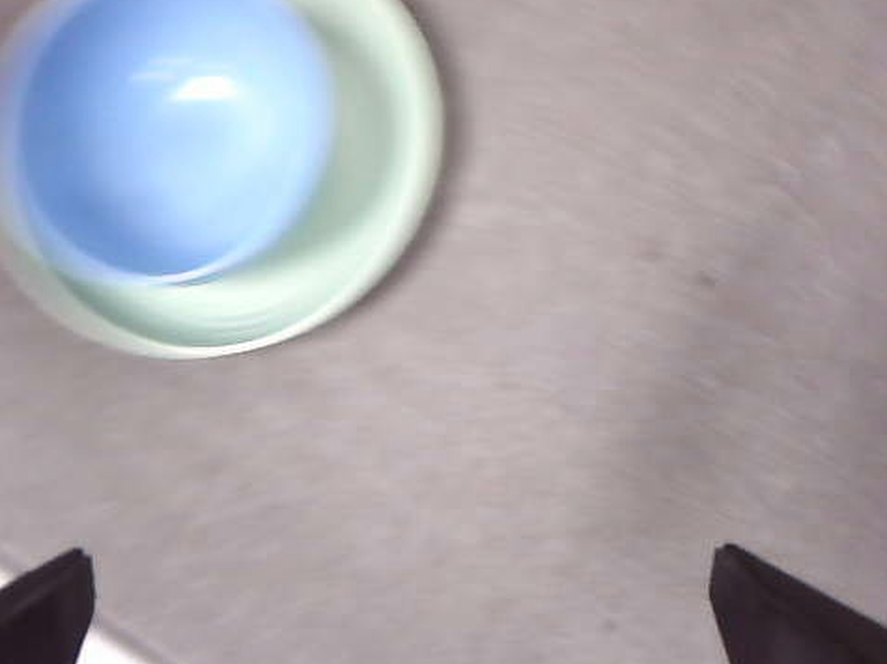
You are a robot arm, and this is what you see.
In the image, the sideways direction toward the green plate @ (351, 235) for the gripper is left.
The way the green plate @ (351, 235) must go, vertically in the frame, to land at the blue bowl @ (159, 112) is up.
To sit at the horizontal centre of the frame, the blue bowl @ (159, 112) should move right.
